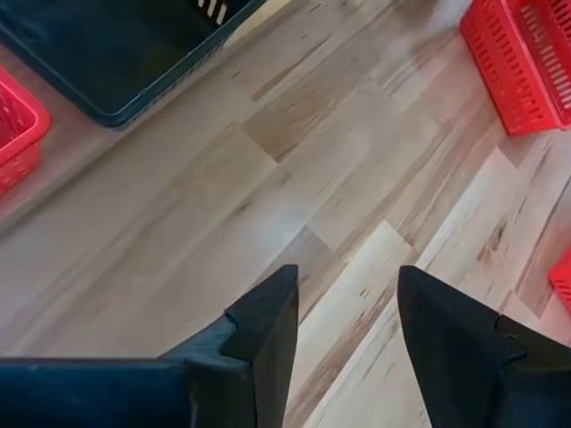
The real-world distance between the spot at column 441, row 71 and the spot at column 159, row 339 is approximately 0.328 m.
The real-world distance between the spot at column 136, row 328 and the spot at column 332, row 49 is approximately 0.258 m.
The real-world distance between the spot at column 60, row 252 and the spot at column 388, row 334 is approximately 0.227 m.
